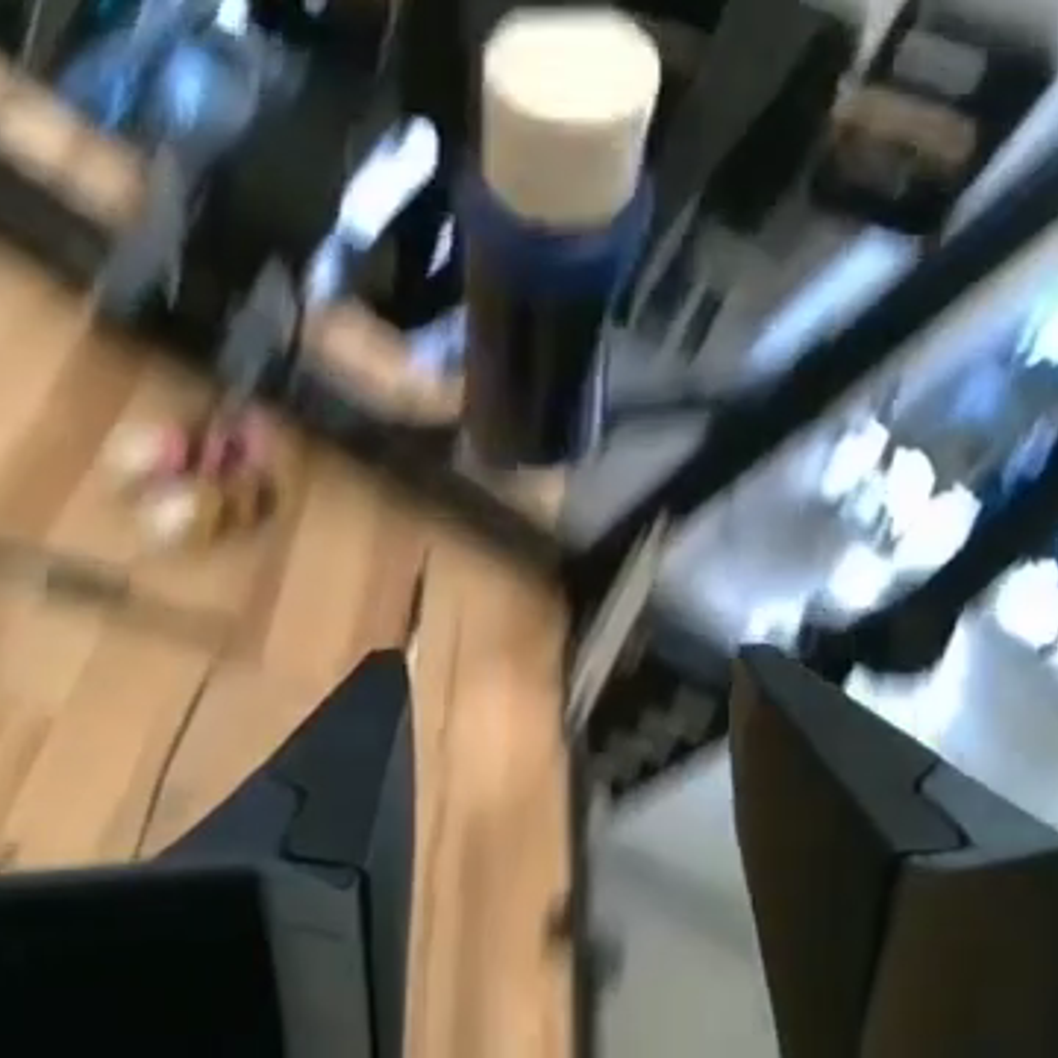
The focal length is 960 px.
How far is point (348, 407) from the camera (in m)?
0.70
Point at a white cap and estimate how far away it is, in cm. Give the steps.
Position in the image: (571, 57)
Opposite edges: (483, 117), (650, 117)
Apparent size = 650 − 483 = 167 px
Actual size ≈ 2.4 cm
Depth = focal length × actual size / apparent size = 960 × 2.4 / 167 = 13.8 cm
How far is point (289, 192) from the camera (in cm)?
57.0
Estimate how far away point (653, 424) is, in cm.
67.9
